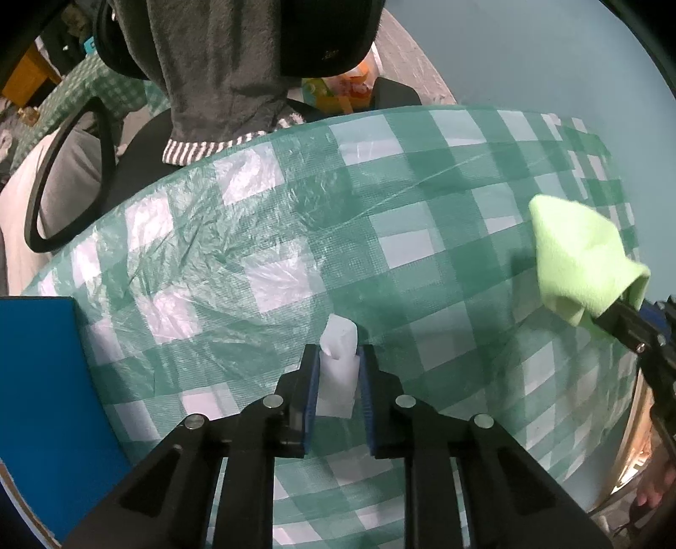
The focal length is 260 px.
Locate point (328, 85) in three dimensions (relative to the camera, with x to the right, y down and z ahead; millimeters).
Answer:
(-22, -540, 551)

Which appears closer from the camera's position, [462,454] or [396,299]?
[462,454]

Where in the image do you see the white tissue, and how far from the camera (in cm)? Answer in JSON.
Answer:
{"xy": [337, 363], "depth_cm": 11.8}

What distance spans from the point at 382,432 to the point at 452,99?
0.677 m

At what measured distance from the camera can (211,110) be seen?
0.318 meters

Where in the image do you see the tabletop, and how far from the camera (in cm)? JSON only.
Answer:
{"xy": [423, 219], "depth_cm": 13.6}

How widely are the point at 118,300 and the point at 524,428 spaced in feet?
0.987

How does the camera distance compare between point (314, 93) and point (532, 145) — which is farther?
point (314, 93)

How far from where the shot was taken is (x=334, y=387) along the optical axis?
120 mm

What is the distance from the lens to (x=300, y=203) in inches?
5.17

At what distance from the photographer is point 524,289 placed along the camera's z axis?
0.458 feet

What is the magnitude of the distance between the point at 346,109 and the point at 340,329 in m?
0.623

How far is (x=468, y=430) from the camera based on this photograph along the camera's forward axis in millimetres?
65

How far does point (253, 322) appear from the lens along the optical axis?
12.8 cm

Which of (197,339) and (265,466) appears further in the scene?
(197,339)

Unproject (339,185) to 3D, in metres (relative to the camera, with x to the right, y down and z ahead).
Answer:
(0.002, -0.054, 0.133)

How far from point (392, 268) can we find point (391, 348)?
42 mm

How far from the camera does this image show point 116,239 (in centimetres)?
12.2

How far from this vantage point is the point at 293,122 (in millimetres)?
323
